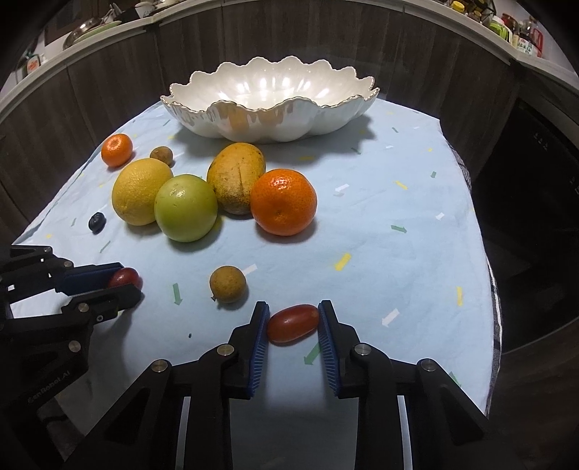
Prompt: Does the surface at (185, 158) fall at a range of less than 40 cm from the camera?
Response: Yes.

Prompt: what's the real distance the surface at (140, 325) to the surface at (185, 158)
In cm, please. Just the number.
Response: 18.6

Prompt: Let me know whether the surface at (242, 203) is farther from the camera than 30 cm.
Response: No.

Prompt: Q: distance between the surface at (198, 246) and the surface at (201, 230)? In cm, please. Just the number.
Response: 1.6

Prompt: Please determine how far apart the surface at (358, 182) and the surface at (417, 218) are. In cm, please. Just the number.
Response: 6.3

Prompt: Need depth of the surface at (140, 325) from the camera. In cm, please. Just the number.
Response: 11.6

